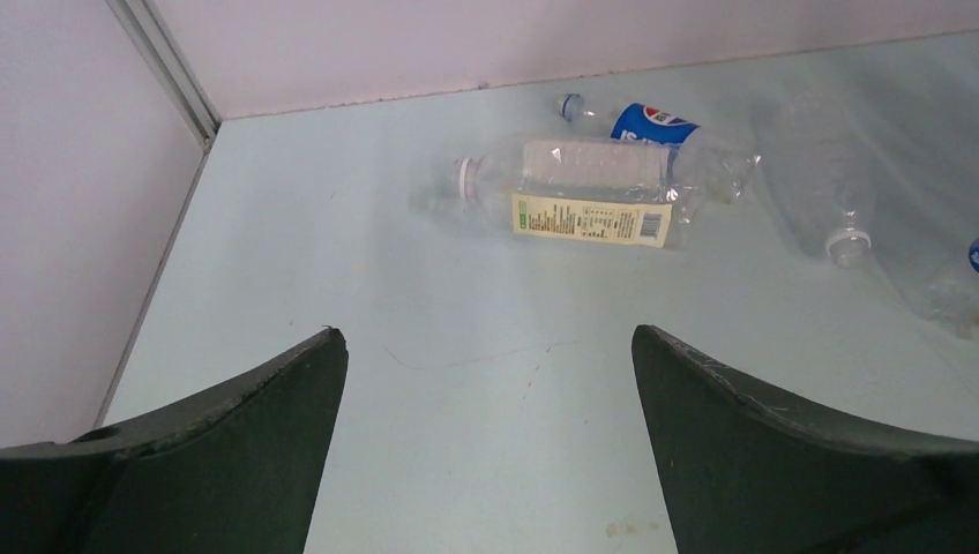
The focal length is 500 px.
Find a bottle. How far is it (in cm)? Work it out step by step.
Location: (610, 115)
Endpoints: (573, 93), (747, 178)
Size in the image = √((747 − 573)² + (178 − 93)²) = 194 px
True size ≈ 21.3 cm
Distance from the camera = focal length × true size / size in the image = 500 × 21.3 / 194 = 54.9 cm
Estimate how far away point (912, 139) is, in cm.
53.9
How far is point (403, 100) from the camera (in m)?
0.65
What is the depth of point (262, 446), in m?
0.10
